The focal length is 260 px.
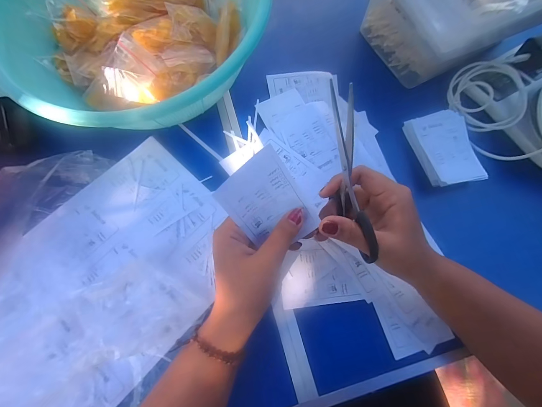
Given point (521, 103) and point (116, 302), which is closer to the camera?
point (116, 302)

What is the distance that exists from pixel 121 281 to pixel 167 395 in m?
0.14

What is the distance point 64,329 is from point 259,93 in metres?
0.37

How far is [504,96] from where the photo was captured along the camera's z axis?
1.236 ft

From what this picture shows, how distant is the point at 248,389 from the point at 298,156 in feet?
0.89

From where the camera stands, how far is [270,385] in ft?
0.88

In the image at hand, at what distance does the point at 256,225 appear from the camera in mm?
251

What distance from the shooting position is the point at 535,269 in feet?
1.13

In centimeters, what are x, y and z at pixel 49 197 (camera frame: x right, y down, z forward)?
(-26.8, -0.7, 31.8)

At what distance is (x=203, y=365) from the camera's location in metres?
0.21

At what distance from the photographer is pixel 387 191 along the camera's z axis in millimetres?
239

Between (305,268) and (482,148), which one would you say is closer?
(305,268)

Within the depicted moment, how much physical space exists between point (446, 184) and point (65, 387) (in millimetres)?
472

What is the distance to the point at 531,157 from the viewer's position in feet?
1.17

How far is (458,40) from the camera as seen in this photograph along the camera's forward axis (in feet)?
1.03

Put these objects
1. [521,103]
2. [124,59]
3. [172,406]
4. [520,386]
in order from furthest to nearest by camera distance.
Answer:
[521,103], [124,59], [520,386], [172,406]

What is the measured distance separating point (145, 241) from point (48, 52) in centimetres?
26.4

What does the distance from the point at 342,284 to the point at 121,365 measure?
0.831 ft

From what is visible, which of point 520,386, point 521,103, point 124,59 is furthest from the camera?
point 521,103

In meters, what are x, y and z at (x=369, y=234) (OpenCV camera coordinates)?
(0.083, 0.026, 0.221)

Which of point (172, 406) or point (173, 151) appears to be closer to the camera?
point (172, 406)

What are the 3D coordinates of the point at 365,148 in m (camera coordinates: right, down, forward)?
(0.132, -0.077, 0.367)

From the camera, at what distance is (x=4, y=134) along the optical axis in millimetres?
343
